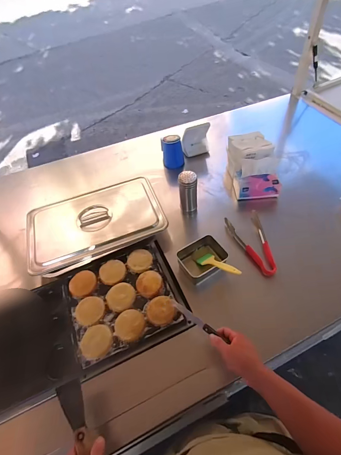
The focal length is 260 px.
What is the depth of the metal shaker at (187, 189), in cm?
88.5
